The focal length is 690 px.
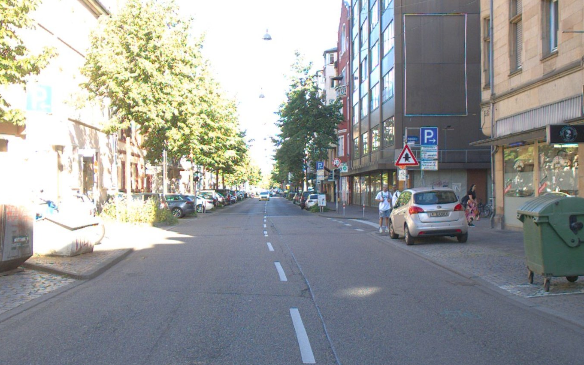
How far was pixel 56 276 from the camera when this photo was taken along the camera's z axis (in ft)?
40.6

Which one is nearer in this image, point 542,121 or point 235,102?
point 542,121

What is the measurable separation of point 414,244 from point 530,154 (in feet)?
28.4

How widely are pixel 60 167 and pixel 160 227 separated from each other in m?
12.2

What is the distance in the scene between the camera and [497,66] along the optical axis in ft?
83.7

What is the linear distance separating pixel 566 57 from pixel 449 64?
2667cm

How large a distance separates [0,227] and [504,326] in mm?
8494

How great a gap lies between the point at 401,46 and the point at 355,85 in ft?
99.3

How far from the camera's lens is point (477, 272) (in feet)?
43.4

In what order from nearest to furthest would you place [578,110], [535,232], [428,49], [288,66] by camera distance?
[535,232] < [578,110] < [428,49] < [288,66]

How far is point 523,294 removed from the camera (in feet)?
36.1

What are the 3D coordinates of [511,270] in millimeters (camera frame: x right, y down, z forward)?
(4290, 1653, 13709)

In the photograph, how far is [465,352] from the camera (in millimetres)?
6777

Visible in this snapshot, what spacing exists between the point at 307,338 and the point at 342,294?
10.8 feet

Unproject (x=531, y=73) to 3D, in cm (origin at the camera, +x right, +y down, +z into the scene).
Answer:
(757, -328, 2229)

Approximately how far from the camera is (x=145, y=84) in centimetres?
3268

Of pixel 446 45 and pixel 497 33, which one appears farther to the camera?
pixel 446 45

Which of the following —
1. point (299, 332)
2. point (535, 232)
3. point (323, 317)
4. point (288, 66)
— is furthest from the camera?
point (288, 66)

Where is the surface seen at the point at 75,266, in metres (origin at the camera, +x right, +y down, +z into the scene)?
(-4.28, 1.58, 13.53)

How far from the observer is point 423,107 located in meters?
46.0

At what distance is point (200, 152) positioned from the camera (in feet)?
201

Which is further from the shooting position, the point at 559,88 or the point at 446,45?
the point at 446,45

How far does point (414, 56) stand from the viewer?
4593cm
